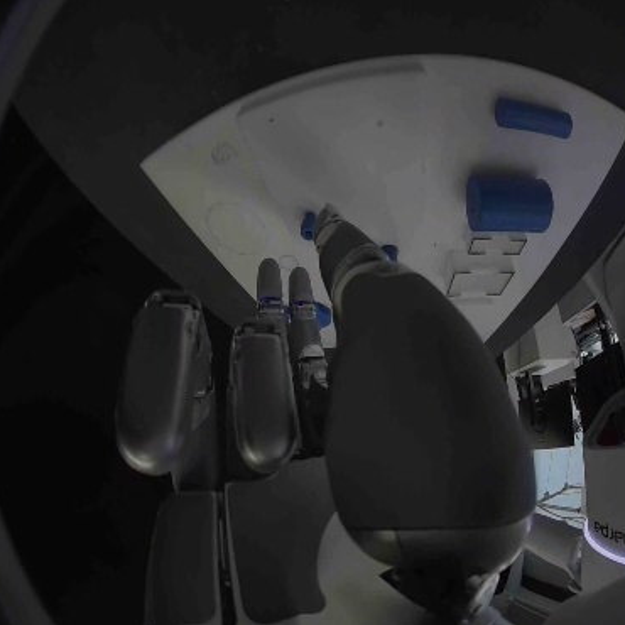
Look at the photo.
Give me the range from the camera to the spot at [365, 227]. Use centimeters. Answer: Close to 17.4 cm.
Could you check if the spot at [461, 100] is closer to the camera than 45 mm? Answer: no
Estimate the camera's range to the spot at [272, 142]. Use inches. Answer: The depth is 5.0 in.
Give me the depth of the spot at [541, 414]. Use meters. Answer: I'd estimate 1.143 m.
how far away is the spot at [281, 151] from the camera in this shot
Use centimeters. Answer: I'd say 13.2 cm.
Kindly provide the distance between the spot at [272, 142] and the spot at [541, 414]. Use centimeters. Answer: About 221.0 cm apart.
